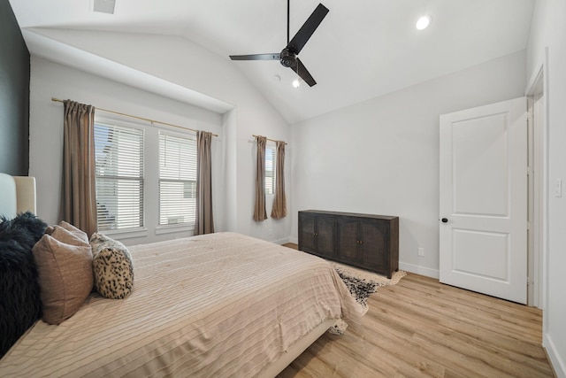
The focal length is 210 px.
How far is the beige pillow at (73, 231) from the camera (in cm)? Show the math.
Opposite edges: (60, 222), (88, 240)
Physical span ≈ 23.0 cm
Span in the image = √((88 - 60)² + (240 - 222)²) = 33 px
Depth = focal length × physical span / span in the image = 210 × 23.0 / 33 = 146.4 cm
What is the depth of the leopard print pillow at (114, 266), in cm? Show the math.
Opposite edges: (107, 236), (114, 299)
Physical span ≈ 34.5 cm
Span in the image = √((114 - 107)² + (299 - 236)²) = 63 px
Depth = focal length × physical span / span in the image = 210 × 34.5 / 63 = 115.0 cm
